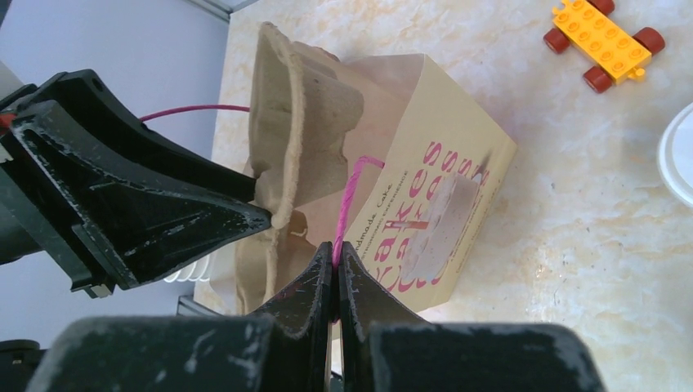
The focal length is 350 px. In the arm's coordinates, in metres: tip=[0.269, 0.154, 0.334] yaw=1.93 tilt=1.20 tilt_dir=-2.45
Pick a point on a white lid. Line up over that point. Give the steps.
White lid: at (674, 151)
Spot straight below the gripper: (524, 262)
Error right in the image ~ 0.128 m
Error up in the image ~ 0.068 m
Image right, in the arm's axes = (cos(yaw), sin(yaw)) = (cos(1.93), sin(1.93)) = (-0.352, 0.936)
Image up, in the arm's axes = (-sin(yaw), cos(yaw)) = (-0.936, -0.352)
Move = error right * image right + error up * image up = 0.128 * (-0.352, 0.936) + 0.068 * (-0.936, -0.352) = (-0.109, 0.096) m
New position = tip + move = (0.269, 0.154) + (-0.109, 0.096) = (0.160, 0.250) m
Length of the move = sqrt((-0.109)**2 + 0.096**2) = 0.145 m
Lined up before moving (within 0.02 m)? 0.145 >= 0.02, so no
